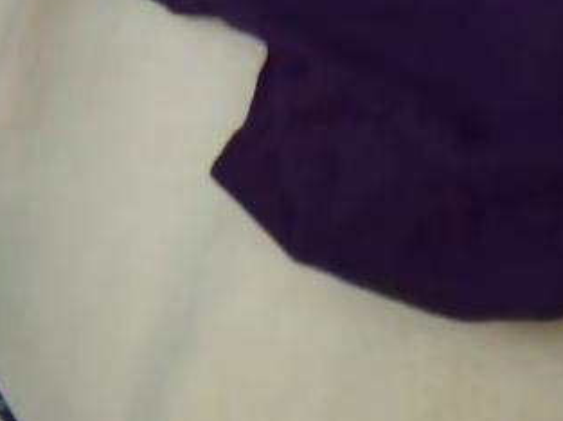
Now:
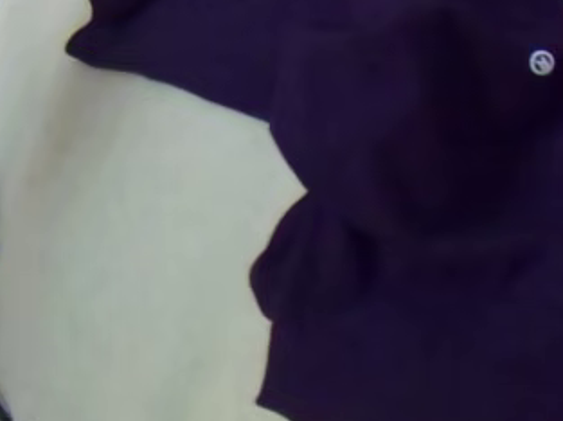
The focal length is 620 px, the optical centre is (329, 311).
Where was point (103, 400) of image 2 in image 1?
[83, 364]
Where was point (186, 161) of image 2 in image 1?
[170, 123]
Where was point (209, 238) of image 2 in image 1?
[193, 209]
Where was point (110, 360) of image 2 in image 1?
[90, 325]
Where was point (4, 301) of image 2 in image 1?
out of view
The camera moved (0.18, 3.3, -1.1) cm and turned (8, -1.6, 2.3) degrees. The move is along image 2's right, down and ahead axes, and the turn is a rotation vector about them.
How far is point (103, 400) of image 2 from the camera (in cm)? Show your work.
Same point in image 1: (83, 364)
Lens distortion: too large to triangulate
Depth by eye ≈ 36.3 cm
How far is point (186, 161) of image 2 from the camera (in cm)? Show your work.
Same point in image 1: (170, 123)
Lens distortion: too large to triangulate
Depth by eye ≈ 34.2 cm
